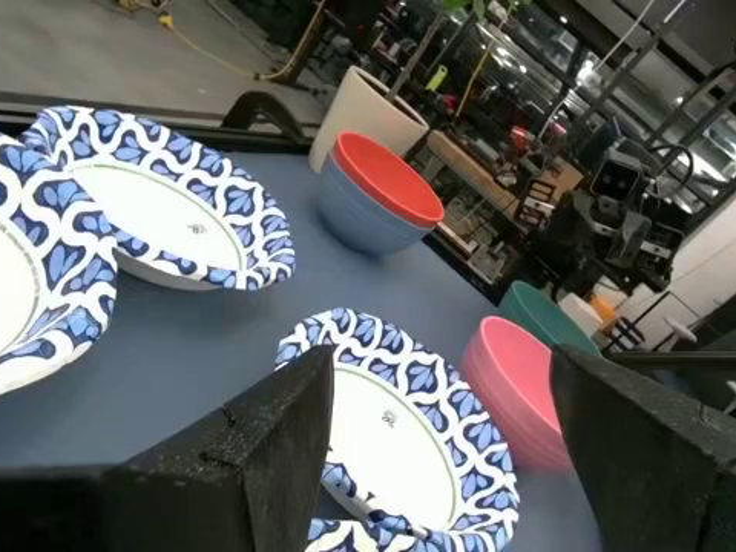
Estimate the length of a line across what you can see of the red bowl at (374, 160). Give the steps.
Physical size ~ 15.1 cm
Edge pixels: (339, 137), (437, 221)
Size in pixels = sqrt((437 - 339)**2 + (221 - 137)**2) = 129 px
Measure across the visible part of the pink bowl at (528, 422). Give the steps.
Physical size ~ 14.0 cm
Edge pixels: (482, 321), (568, 468)
Size in pixels = sqrt((568 - 482)**2 + (468 - 321)**2) = 170 px
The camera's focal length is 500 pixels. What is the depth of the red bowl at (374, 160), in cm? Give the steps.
Distance = focal length * physical size / size in pixels = 500 * 15.1 / 129 = 58.5 cm
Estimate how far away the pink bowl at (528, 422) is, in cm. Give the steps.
Distance = focal length * physical size / size in pixels = 500 * 14.0 / 170 = 41.2 cm
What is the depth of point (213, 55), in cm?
352.0
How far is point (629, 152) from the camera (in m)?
0.611
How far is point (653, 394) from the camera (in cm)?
7.9
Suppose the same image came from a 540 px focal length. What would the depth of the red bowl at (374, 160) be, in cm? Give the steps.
Distance = focal length * physical size / size in pixels = 540 * 15.1 / 129 = 63.2 cm
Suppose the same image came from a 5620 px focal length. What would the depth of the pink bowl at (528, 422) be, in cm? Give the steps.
Distance = focal length * physical size / size in pixels = 5620 * 14.0 / 170 = 462.8 cm
